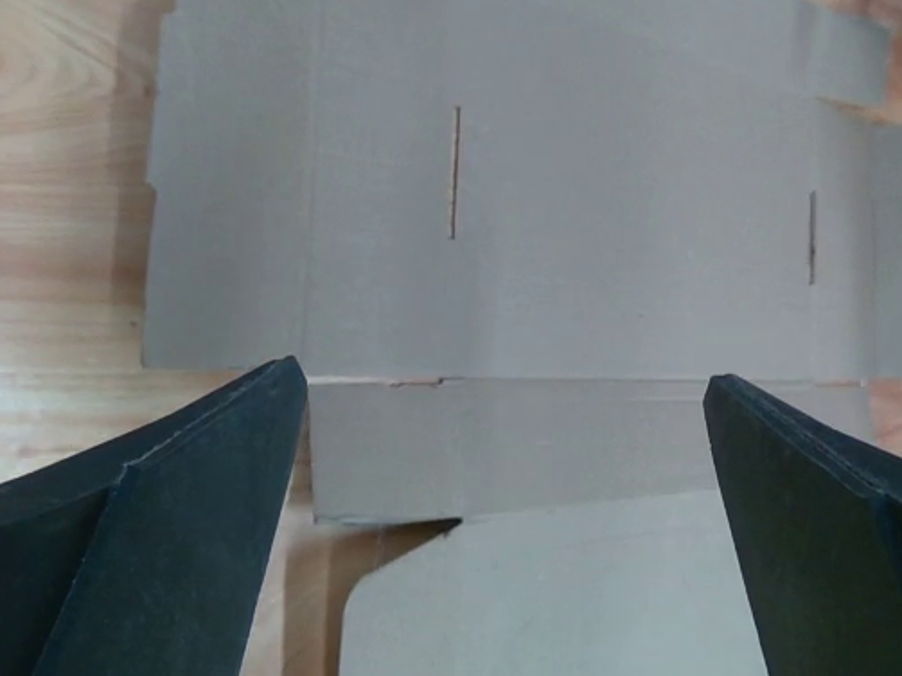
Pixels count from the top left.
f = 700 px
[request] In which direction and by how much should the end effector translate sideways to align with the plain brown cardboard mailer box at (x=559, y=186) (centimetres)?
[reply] right by 2.3
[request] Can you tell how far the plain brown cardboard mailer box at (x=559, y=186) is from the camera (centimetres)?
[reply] 34.2
